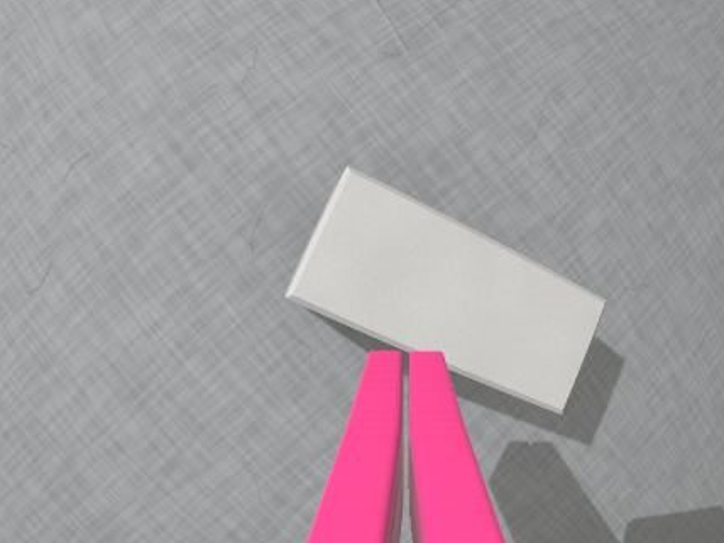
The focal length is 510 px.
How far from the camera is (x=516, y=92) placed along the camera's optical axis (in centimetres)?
14.8

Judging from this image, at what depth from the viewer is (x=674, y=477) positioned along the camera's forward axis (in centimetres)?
15.6

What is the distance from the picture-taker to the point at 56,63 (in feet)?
0.415

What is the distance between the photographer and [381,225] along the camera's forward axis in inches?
4.16

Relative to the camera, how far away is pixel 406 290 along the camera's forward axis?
106 millimetres

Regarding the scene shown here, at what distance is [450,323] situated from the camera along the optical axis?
108 mm

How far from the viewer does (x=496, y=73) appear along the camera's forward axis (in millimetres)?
147

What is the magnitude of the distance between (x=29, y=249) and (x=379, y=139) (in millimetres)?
105

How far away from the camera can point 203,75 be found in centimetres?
13.4

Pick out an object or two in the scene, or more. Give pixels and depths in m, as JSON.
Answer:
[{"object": "block", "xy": [445, 291], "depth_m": 0.107}]

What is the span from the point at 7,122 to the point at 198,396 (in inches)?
3.91

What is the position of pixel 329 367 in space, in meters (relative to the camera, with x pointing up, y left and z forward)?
(-0.026, 0.009, 0.138)

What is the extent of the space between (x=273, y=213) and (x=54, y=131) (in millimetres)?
70

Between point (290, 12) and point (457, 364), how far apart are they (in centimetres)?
10.9

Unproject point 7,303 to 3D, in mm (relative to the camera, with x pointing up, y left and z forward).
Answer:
(-9, 103, 124)
